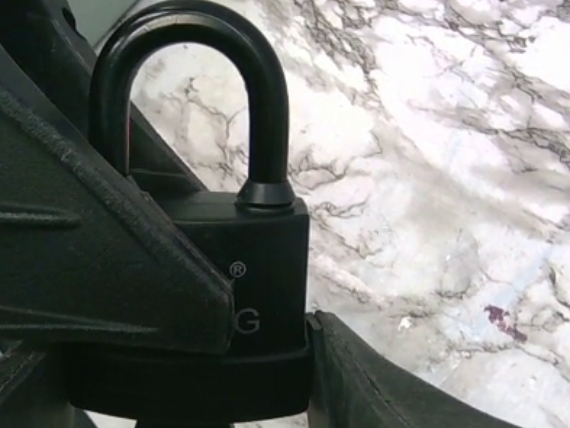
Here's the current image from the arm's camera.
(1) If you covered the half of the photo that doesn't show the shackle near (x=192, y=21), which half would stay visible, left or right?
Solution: left
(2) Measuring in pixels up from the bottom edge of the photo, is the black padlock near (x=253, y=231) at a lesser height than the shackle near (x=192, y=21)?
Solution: yes
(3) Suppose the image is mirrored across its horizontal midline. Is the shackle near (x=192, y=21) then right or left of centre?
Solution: left
